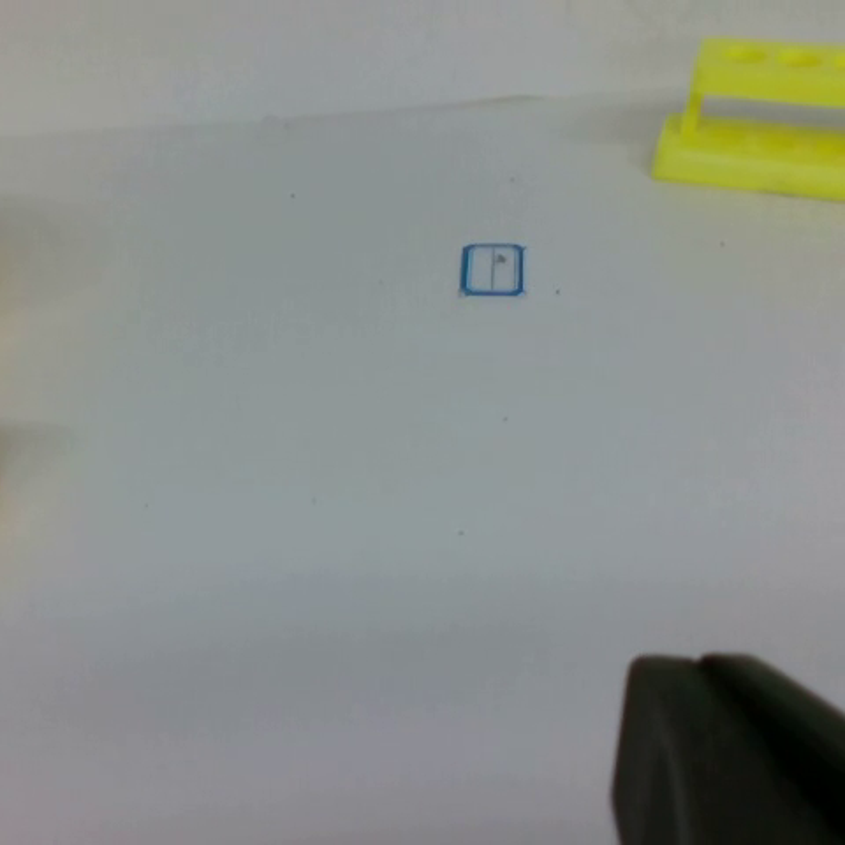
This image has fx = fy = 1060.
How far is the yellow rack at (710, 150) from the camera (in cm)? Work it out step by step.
Actual size ≈ 7.0 cm
Edges: (748, 189), (757, 42)
Size in pixels = √((757 − 748)² + (189 − 42)²) = 147 px
Depth = focal length × actual size ÷ size in pixels = 1060 × 7.0 ÷ 147 = 50.5 cm
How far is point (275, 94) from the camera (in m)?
0.59
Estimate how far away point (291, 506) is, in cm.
37.2
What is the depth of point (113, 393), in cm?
42.6
